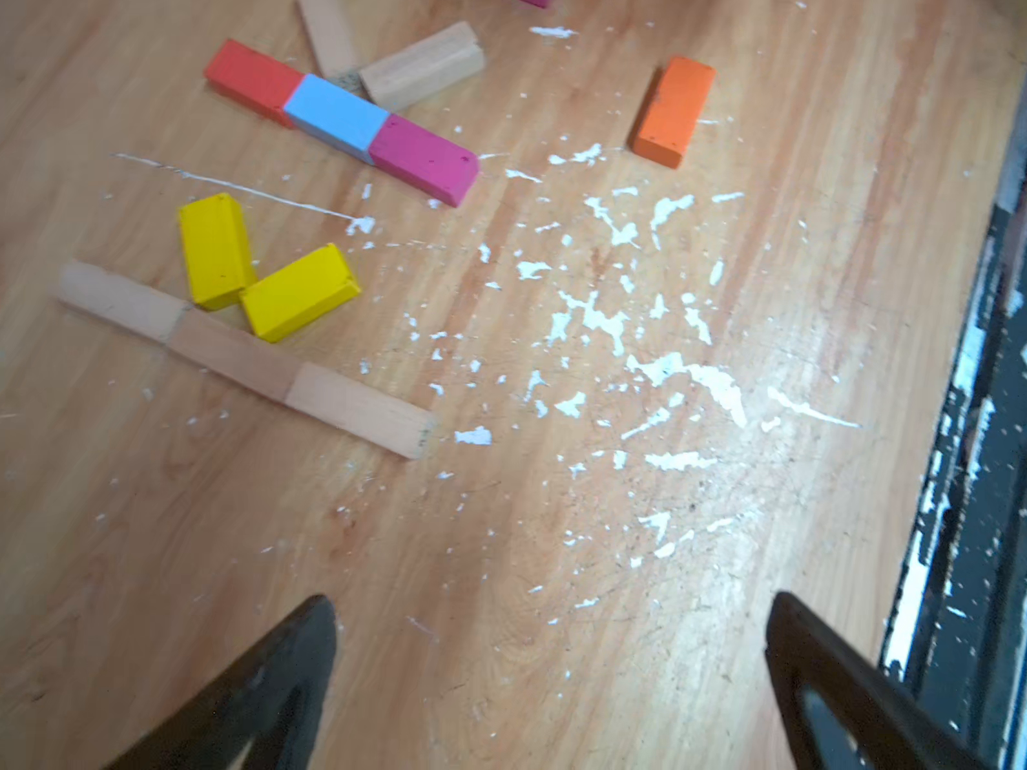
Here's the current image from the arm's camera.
(1) would the orange block @ [674, 106] be more than 50 mm across
Solution: No
